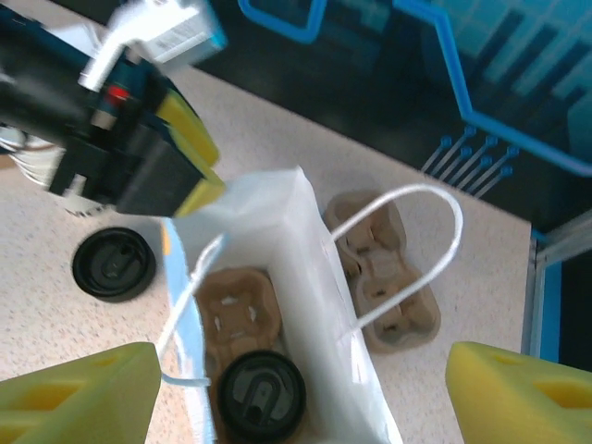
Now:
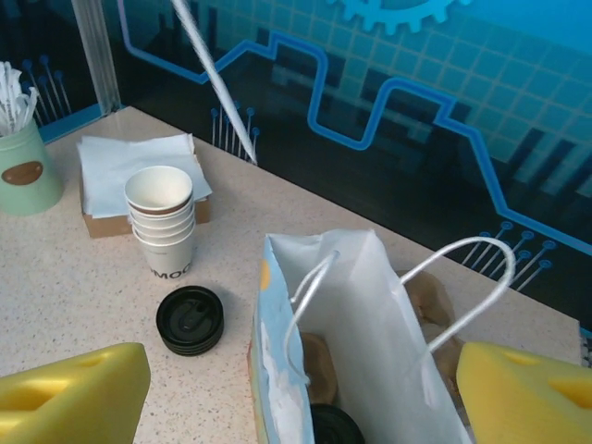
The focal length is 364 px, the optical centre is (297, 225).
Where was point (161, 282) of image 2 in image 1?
[79, 221]
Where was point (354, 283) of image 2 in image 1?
[288, 225]
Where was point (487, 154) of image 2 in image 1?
[455, 45]
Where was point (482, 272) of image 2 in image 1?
[443, 178]
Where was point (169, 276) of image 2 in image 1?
[86, 213]
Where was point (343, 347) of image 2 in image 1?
[284, 285]
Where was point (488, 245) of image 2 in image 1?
[449, 152]
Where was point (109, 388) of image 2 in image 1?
on the gripper
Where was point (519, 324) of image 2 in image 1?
[473, 233]
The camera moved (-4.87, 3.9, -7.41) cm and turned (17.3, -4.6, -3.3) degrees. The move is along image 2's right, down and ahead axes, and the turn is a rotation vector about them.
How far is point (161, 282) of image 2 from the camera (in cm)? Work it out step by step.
In image 1: (79, 221)
Lens distortion: small
Corrected for the turn = (79, 221) rotated by (-17.3, 4.6, 3.3) degrees = (107, 320)
Disparity in x = 107 − 161 = -54 px
Pixels from centre = 107 − 297 = -190 px
Depth = (focal length × move right − pixels from centre × move ahead) ÷ disparity = (364 × (-4.87) − (-190) × (-7.41)) ÷ (-54) = (-1772.68 − 1407.9) ÷ (-54) = -3180.58 ÷ (-54) = 58.9 cm
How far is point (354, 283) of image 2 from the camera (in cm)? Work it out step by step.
In image 1: (288, 225)
Lens distortion: small
Corrected for the turn = (288, 225) rotated by (-17.3, 4.6, 3.3) degrees = (314, 339)
Disparity in y = 339 − 283 = 56 px
Pixels from centre = 339 − 225 = 114 px
Depth = (focal length × move down − pixels from centre × move ahead) ÷ disparity = (364 × 3.9 − 114 × (-7.41)) ÷ 56 = (1419.6 − (-844.74)) ÷ 56 = 2264.34 ÷ 56 = 40.4 cm
